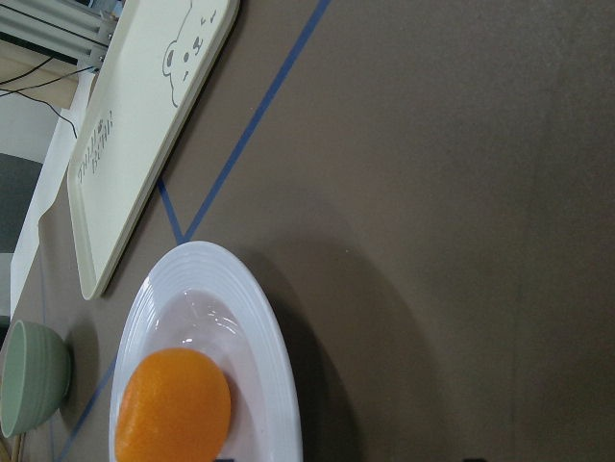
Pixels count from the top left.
Is a plate visible?
yes
